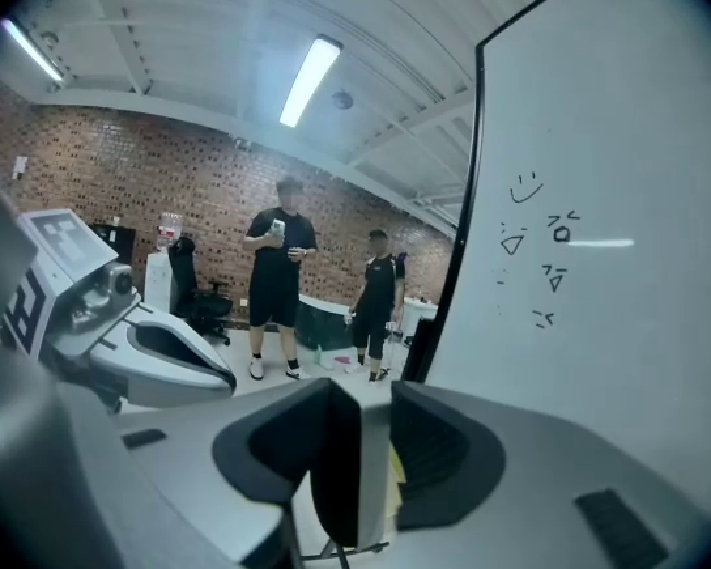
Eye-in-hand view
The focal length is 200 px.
Looking at this photo, what's the depth of pixel (x=310, y=272)?
1: 4.10 m
2: 5.75 m
3: 2.92 m
4: 8.07 m
3
Where along the depth axis is pixel (x=324, y=175), counting from the camera?
1: 1.10 m
2: 1.73 m
3: 2.72 m
3
From the camera's point of view, how much farther is pixel (x=265, y=314) than pixel (x=424, y=344)?
1: 0.85 m
2: 1.34 m
3: 0.54 m
4: 2.12 m
2
Pixel (x=204, y=271) farther than pixel (x=463, y=330) by?
1: 1.96 m
2: 1.19 m
3: 3.22 m
1
Can you tell if pixel (x=322, y=292) is more than 7 m away from the camera?
1: No
2: Yes
1
